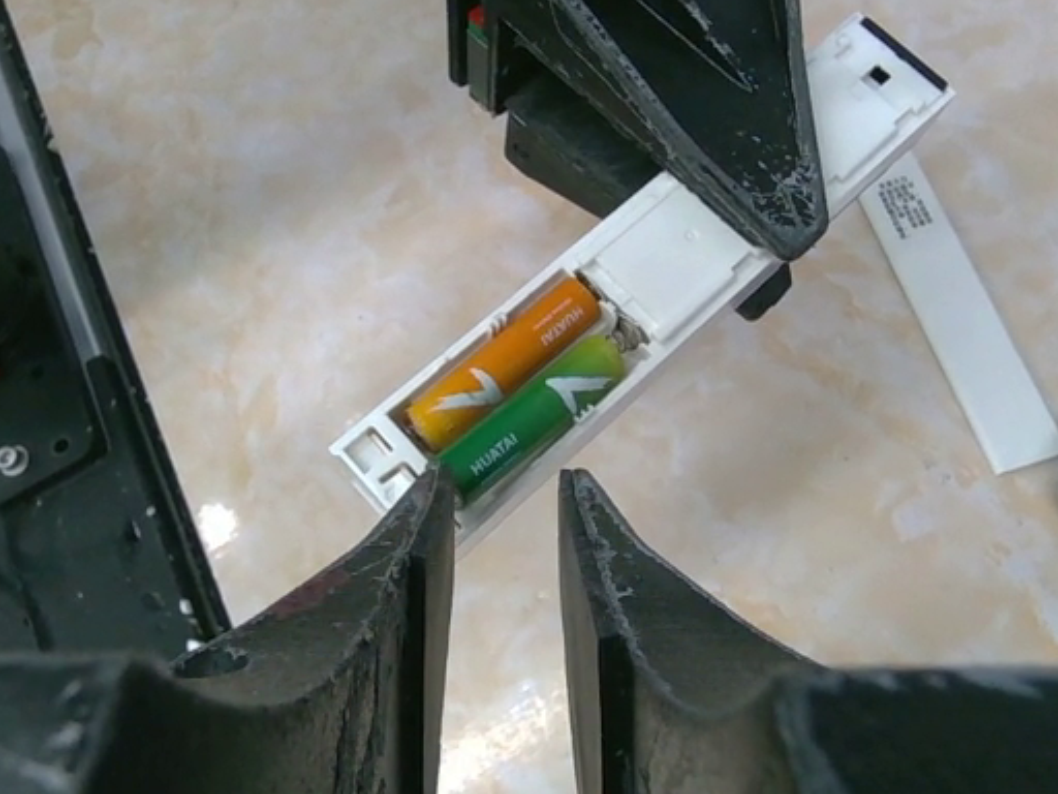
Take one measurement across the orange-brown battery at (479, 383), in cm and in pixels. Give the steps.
Physical size ≈ 4.3 cm
Edges: (418, 433), (591, 292)
Size in pixels = √((591 − 418)² + (433 − 292)²) = 223 px
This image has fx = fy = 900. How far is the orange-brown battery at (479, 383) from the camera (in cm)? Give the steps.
Distance = focal length × physical size / size in pixels = 900 × 4.3 / 223 = 17.4 cm
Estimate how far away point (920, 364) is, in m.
0.346
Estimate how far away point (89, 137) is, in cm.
45.9
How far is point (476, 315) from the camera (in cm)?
38.4
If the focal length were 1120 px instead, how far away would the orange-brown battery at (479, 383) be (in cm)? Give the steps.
Distance = focal length × physical size / size in pixels = 1120 × 4.3 / 223 = 21.6 cm
